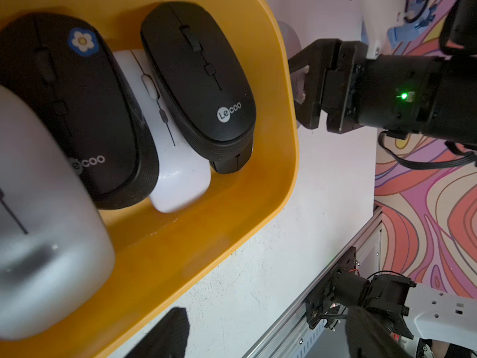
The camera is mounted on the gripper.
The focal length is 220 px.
Teleop check — nudging the hand 1 inch forward, would it still be short of the black mouse at <54, 61>?
Answer:
yes
Robot: what's my move to the silver mouse at <31, 252> in my own frame, on all axes? No need to be exact. Tell me briefly.
Answer:
Should be 4 inches to the left, 1 inch up and 0 inches forward.
I need to line up with the black mouse at <54, 61>. How far sideways? No need to be exact. Tell me briefly.
Answer:
About 4 inches to the left, I think.
